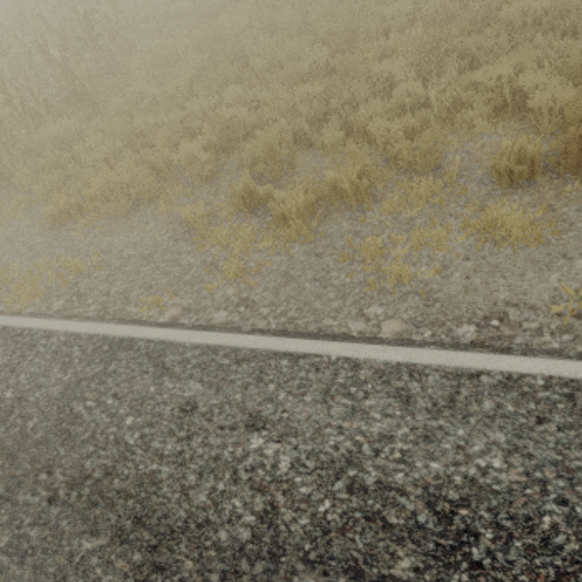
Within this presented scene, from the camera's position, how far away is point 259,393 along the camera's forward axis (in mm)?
4335

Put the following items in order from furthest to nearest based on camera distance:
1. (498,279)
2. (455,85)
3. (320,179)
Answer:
(455,85) > (320,179) > (498,279)

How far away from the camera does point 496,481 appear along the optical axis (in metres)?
3.37

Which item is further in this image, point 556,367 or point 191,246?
point 191,246

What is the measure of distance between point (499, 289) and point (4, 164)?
9.19 metres

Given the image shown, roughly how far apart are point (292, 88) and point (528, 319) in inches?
238

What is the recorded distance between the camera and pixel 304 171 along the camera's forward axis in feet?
23.6

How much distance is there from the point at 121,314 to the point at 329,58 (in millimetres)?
5456

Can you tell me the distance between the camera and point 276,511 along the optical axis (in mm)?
3494

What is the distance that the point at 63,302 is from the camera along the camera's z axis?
634 centimetres

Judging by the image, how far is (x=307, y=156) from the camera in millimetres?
7530

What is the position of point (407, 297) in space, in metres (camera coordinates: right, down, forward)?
(1.03, 0.08, 5.02)

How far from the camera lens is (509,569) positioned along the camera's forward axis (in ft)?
9.72

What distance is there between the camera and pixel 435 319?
15.5ft

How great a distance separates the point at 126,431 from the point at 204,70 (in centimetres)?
914

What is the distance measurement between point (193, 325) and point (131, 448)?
1531 millimetres

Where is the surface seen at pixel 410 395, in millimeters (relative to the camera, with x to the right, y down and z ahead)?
(866, 789, 4014)

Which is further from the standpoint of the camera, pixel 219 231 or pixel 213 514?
pixel 219 231

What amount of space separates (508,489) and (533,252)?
8.14 feet

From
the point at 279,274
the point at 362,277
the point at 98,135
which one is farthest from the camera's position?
the point at 98,135

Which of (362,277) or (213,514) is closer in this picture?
(213,514)

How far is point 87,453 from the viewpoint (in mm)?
4227

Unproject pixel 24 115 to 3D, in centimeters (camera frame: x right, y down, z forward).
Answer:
(-556, -362, 1075)
